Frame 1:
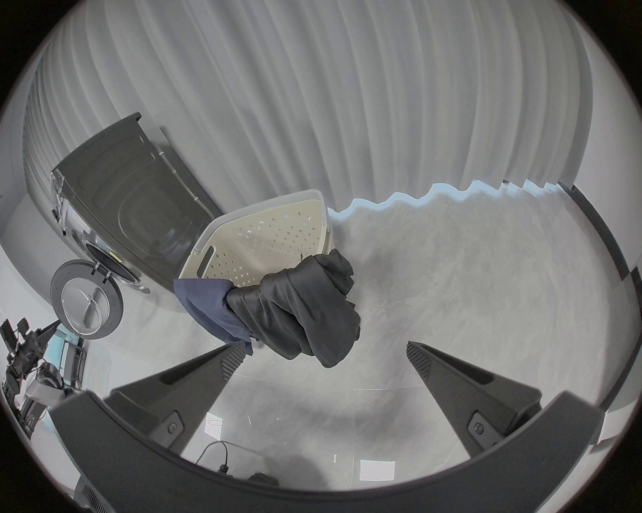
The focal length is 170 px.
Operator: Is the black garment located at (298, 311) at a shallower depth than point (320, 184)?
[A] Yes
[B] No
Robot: [A] Yes
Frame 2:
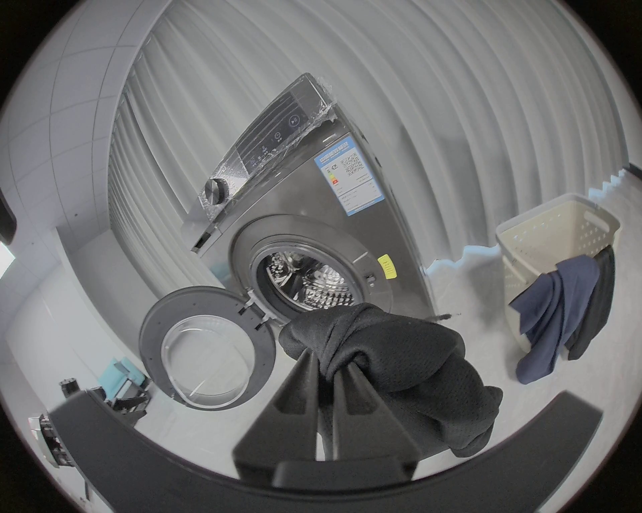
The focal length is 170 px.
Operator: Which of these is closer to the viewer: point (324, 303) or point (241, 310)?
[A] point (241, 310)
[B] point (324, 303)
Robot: [A] point (241, 310)
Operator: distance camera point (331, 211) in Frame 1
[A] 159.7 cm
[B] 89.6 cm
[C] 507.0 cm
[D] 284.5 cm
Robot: [B] 89.6 cm
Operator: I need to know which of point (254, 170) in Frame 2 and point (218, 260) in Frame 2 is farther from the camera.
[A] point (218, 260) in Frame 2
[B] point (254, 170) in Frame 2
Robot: [A] point (218, 260) in Frame 2
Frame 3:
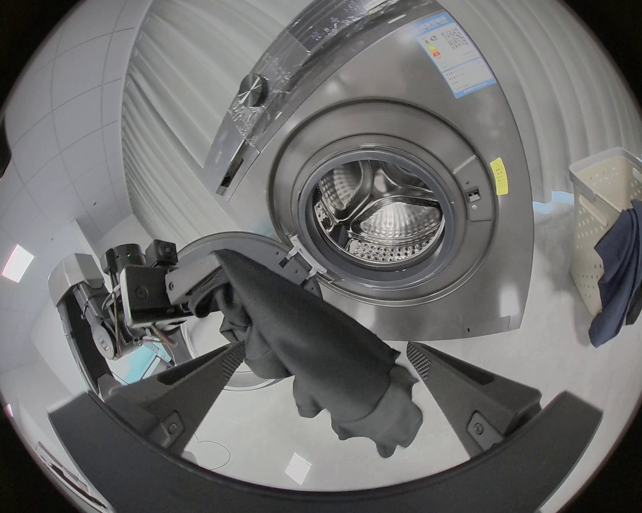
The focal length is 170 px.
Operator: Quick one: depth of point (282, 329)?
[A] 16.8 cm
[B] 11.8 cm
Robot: [B] 11.8 cm
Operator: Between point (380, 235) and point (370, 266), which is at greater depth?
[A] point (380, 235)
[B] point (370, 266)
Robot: [A] point (380, 235)
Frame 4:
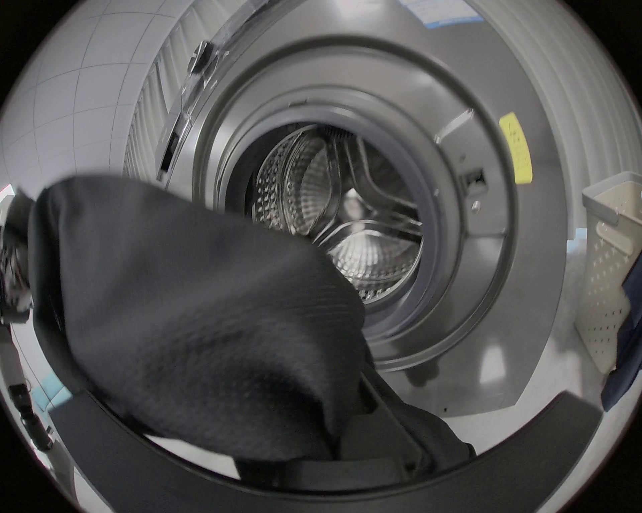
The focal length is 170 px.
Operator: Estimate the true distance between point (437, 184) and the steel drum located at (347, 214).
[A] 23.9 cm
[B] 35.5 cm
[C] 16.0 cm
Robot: [B] 35.5 cm
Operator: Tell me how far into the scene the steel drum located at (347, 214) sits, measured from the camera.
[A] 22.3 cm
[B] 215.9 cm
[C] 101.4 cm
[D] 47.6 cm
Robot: [D] 47.6 cm
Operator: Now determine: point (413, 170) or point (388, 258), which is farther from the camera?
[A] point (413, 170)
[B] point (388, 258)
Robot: [B] point (388, 258)
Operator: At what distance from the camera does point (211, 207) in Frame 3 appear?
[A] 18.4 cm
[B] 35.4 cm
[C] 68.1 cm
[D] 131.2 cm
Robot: [D] 131.2 cm
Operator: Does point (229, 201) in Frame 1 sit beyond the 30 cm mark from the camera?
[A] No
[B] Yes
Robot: [B] Yes
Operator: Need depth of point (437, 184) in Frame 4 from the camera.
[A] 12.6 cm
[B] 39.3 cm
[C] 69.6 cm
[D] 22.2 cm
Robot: [A] 12.6 cm
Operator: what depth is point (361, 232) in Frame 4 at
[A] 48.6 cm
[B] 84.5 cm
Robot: [A] 48.6 cm
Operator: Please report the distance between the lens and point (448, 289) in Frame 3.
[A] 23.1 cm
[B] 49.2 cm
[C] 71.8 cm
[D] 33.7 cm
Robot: [D] 33.7 cm
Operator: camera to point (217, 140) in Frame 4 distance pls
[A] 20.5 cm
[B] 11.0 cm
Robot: [A] 20.5 cm
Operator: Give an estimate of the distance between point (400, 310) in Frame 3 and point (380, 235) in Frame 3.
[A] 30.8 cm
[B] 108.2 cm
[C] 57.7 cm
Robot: [A] 30.8 cm
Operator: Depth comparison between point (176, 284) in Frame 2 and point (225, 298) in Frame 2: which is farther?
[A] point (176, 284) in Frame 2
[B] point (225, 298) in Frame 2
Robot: [A] point (176, 284) in Frame 2
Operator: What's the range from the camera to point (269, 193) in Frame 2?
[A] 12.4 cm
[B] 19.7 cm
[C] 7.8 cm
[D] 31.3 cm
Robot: [D] 31.3 cm
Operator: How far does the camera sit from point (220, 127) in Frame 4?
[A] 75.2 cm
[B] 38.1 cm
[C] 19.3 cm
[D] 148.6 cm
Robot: [C] 19.3 cm
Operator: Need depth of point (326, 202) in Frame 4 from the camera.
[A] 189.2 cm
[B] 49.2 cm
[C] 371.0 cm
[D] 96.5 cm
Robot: [B] 49.2 cm
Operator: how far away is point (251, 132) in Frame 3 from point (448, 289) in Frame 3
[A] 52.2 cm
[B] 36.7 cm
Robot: [A] 52.2 cm
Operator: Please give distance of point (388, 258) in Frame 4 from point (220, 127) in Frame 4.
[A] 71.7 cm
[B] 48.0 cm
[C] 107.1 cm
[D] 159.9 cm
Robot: [B] 48.0 cm
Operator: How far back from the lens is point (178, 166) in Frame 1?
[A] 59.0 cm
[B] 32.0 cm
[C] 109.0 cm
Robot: [A] 59.0 cm
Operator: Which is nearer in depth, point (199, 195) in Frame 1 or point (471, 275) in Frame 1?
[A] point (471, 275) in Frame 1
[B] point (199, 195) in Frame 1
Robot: [A] point (471, 275) in Frame 1
